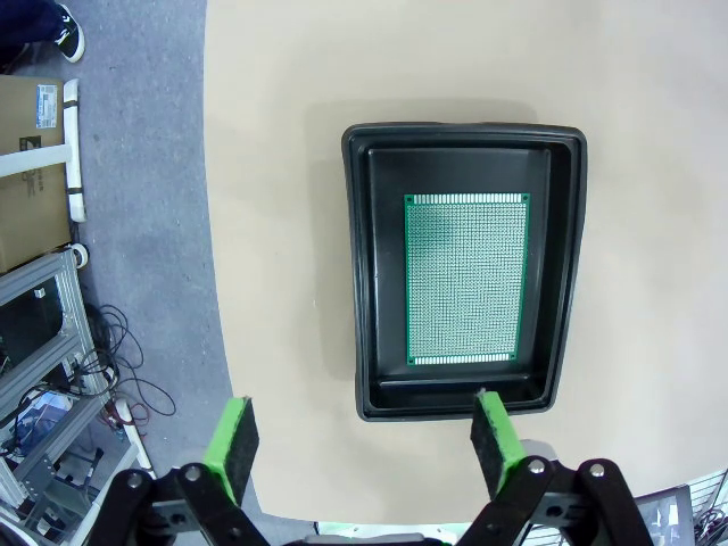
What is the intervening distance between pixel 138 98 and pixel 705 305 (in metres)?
1.34

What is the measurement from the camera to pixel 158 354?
4.359ft

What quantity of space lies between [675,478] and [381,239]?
44.2 cm

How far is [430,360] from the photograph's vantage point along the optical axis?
283mm

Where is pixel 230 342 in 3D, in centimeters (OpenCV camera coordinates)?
(-9.9, 4.8, 28.7)

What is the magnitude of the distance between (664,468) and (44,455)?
148.0cm

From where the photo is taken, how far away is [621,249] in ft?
0.81

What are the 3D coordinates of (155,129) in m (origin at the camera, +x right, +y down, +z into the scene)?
(-0.616, -0.438, 1.041)

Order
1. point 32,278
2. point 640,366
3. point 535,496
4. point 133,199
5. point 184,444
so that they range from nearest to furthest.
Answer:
point 535,496 → point 640,366 → point 32,278 → point 133,199 → point 184,444

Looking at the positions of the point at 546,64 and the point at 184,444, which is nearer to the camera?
the point at 546,64

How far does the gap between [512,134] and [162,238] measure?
3.939 feet

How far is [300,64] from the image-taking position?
219 millimetres

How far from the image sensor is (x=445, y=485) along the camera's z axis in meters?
0.33

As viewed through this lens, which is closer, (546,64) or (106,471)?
(546,64)

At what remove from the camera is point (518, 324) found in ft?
0.89

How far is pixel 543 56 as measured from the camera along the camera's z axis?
20.9cm

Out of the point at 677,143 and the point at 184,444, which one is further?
the point at 184,444

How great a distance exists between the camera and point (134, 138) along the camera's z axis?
1.05 meters

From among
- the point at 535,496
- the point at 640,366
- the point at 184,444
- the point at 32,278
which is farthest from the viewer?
the point at 184,444

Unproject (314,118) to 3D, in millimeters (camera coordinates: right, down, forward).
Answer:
(-30, -95, 231)

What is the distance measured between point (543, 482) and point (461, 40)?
22.8 centimetres

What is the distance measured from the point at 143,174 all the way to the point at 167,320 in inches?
19.37

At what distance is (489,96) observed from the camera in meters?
0.22
